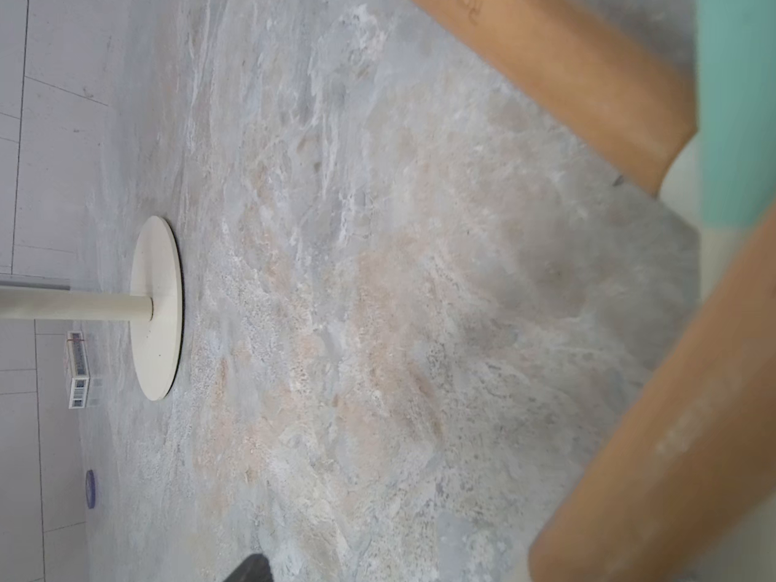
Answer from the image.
Question: How far away along the pointing direction is the wooden handle at 612,91 from the gripper fingertips?
Options: 5.3cm | 3.1cm
Answer: 3.1cm

Question: How far must the end effector travel sideways and vertically to aim directly at the wooden handle at 612,91?
Options: left: 3.6cm / down: 9.1cm | right: 3.6cm / up: 9.1cm | left: 3.6cm / up: 9.1cm | right: 3.6cm / down: 9.1cm
Answer: right: 3.6cm / up: 9.1cm

